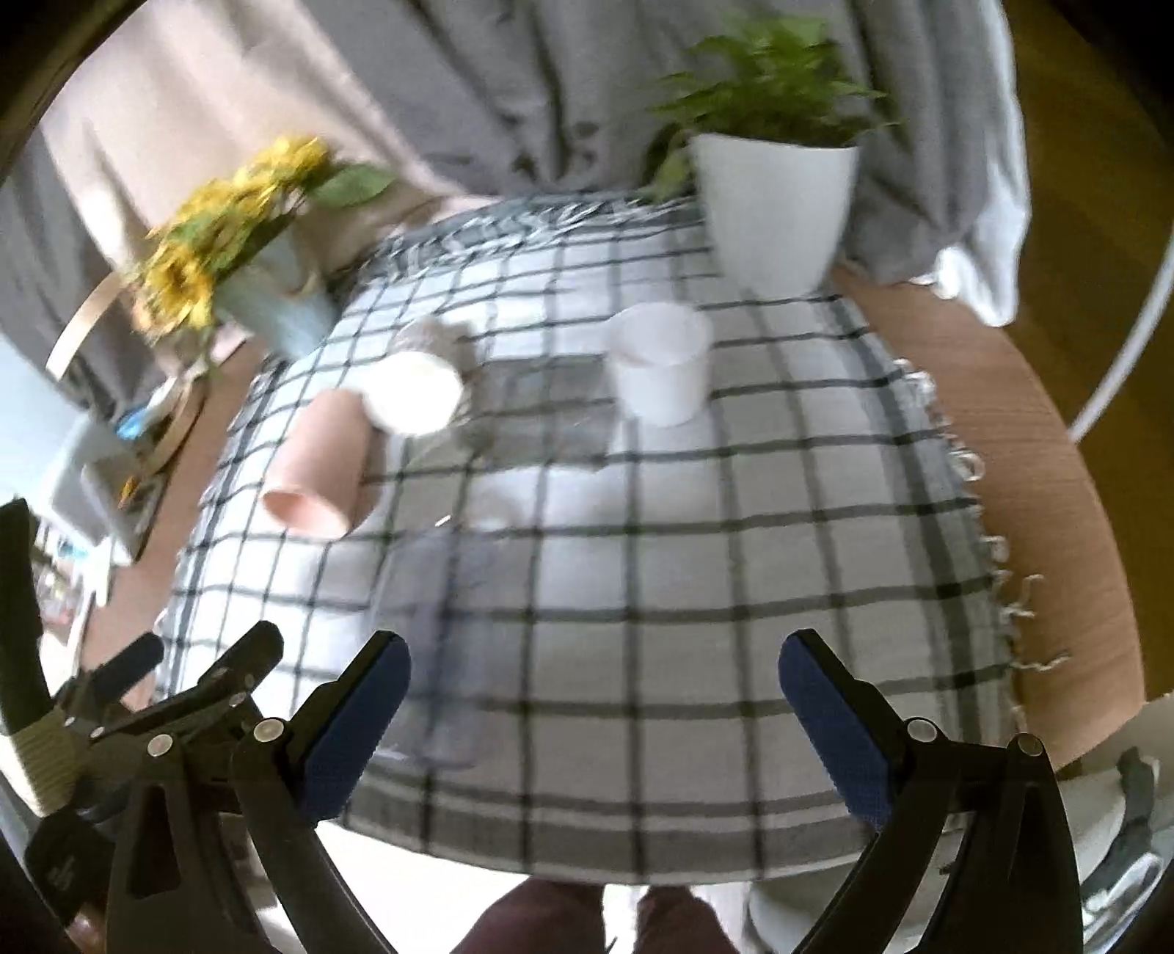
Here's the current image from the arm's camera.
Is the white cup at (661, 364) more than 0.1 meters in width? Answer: no
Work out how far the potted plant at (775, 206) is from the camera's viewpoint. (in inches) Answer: 10.9 inches
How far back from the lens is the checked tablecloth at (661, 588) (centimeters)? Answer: 24.9 centimeters
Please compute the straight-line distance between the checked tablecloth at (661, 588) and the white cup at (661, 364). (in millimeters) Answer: 128 millimeters
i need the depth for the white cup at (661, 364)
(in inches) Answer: 9.9 inches
